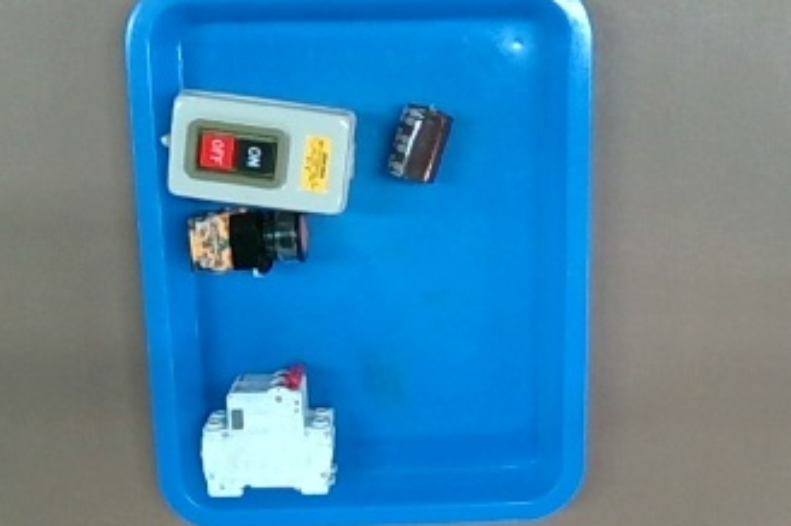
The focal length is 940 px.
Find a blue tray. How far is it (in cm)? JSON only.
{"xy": [437, 310], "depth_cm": 58.9}
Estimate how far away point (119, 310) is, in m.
0.58
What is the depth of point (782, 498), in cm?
62.4
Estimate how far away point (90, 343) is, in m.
0.58
